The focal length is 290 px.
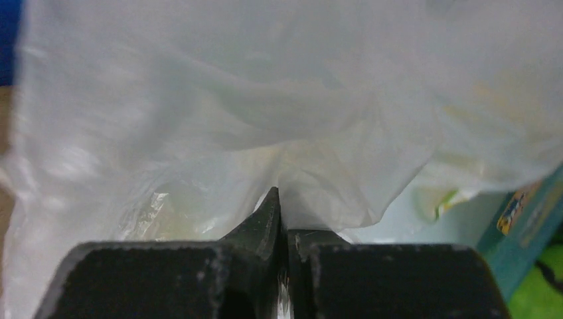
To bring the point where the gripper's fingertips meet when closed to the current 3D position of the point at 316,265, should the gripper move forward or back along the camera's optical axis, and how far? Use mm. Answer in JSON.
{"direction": "back", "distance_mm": 114}

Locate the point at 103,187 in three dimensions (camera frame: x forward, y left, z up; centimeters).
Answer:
(24.4, 15.5, -2.3)

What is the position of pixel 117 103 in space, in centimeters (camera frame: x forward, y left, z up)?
(23.8, 13.9, 4.8)

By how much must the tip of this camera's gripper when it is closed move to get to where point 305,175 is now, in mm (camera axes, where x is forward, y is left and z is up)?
(75, -18, 6)

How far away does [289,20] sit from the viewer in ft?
0.732

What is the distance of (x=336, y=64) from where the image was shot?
22.1 cm

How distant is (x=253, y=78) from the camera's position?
0.228 m

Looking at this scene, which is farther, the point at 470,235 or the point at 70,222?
the point at 70,222

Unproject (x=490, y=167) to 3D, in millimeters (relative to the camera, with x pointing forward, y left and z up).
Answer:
(204, -150, -5)

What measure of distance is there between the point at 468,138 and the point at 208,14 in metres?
0.222

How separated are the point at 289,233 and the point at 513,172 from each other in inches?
7.66

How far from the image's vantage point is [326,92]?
0.220 m

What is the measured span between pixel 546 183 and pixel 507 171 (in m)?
0.040

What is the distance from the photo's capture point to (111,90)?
0.784ft

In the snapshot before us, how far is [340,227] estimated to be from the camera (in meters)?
0.224

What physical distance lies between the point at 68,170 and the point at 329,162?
22.1 centimetres

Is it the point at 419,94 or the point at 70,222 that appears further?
the point at 70,222

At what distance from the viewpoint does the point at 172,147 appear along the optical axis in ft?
0.781

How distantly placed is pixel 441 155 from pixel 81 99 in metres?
0.296

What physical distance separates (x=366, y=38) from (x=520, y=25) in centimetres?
10.3

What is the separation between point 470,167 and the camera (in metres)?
0.209

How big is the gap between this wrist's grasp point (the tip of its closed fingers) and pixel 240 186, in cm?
9.0

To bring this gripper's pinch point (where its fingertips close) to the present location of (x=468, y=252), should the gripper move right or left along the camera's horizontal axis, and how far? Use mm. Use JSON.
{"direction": "right", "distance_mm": 23}

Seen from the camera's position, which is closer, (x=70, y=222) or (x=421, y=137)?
(x=421, y=137)

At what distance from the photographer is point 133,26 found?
0.234 meters
